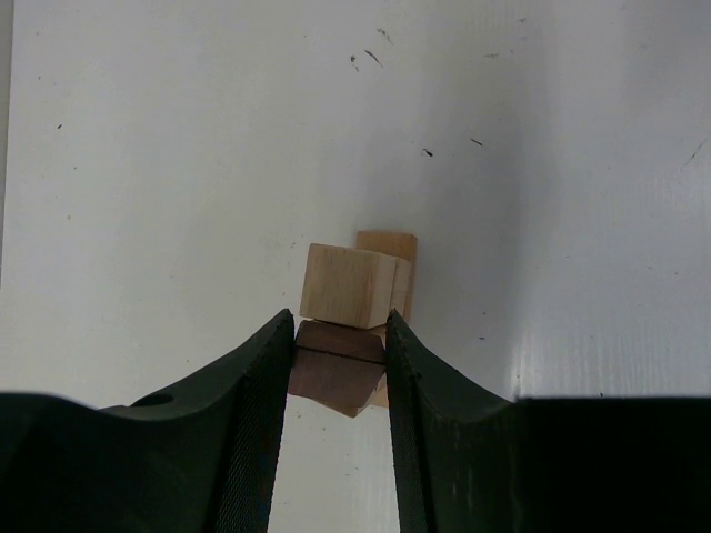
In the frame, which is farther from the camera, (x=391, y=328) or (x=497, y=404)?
(x=391, y=328)

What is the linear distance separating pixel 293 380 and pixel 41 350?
264 millimetres

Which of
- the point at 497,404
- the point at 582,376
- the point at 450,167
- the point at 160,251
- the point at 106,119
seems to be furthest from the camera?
the point at 106,119

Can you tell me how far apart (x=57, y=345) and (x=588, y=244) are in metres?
0.347

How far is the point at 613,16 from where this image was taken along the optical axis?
0.213 m

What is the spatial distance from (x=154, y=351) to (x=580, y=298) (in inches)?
10.00

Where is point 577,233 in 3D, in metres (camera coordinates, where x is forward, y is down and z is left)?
(0.213, -0.018, -0.109)

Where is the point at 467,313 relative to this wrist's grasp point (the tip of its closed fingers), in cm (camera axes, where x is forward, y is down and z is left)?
(7.7, 0.6, -6.4)

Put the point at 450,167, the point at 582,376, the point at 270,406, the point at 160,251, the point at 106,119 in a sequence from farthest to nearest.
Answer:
the point at 106,119
the point at 160,251
the point at 450,167
the point at 582,376
the point at 270,406

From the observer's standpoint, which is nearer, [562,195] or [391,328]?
[391,328]

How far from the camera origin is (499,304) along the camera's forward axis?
0.222m

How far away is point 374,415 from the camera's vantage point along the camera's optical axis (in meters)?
0.238

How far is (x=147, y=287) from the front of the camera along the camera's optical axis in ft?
0.945

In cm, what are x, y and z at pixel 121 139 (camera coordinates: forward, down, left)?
(30.2, -9.2, 16.3)

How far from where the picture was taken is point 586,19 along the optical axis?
217 mm

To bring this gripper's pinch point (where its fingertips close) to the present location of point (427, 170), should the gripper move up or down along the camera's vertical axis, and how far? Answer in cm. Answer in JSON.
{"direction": "up", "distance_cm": 7.1}

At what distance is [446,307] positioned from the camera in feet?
0.754

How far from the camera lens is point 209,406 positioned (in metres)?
0.071

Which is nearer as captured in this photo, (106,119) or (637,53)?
(637,53)

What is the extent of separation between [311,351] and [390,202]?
0.407 feet

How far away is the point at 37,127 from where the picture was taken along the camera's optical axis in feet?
1.073

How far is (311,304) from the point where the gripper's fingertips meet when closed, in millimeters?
27

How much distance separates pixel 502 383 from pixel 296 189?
0.516ft

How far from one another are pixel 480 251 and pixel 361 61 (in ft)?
0.425

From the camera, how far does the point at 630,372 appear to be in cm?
20.3

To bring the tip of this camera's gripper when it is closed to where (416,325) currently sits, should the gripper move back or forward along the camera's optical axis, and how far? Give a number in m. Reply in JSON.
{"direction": "forward", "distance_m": 0.084}

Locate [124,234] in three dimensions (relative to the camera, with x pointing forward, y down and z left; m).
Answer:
(0.296, -0.024, 0.157)
